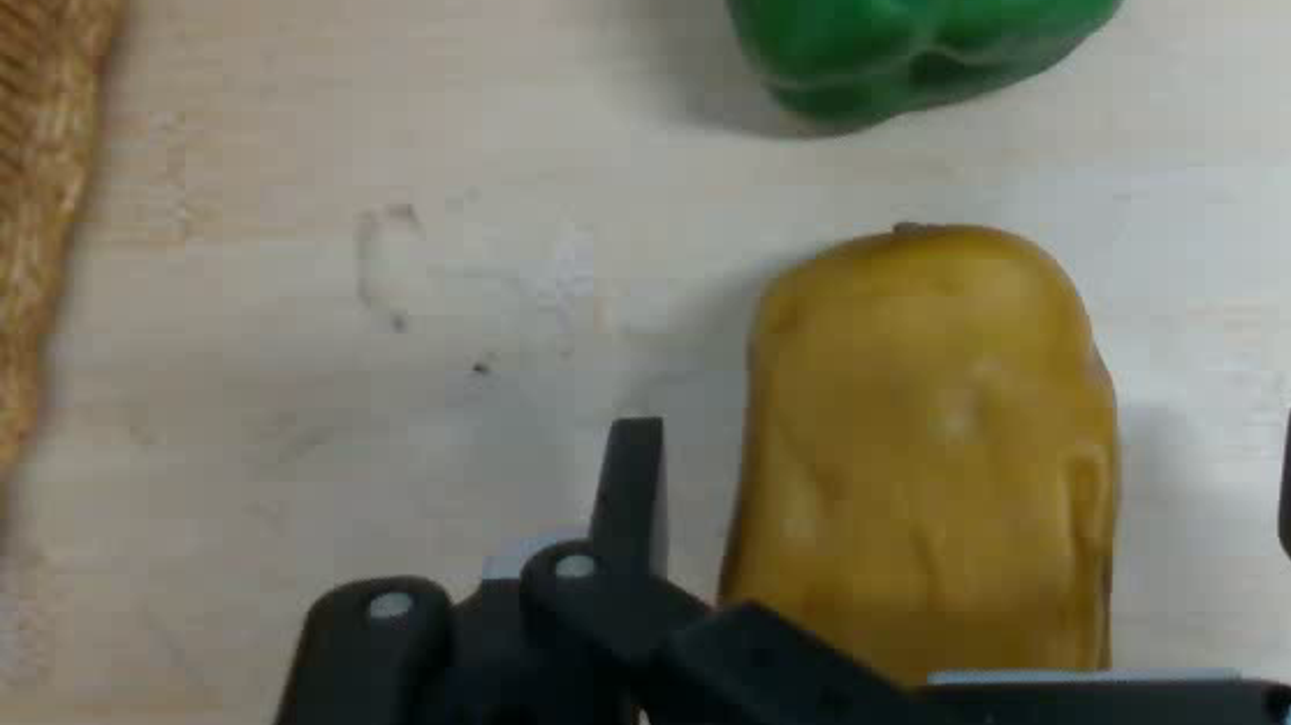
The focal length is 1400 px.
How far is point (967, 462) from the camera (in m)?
0.172
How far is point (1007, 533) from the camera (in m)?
0.169
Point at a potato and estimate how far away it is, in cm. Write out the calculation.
Location: (930, 434)
Edges: (744, 442), (1119, 466)
Size in pixels = √((1119 − 744)² + (466 − 442)²) = 376 px
Physical size ≈ 4.7 cm
Depth = focal length × physical size ÷ size in pixels = 1400 × 4.7 ÷ 376 = 17.5 cm
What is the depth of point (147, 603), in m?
0.214
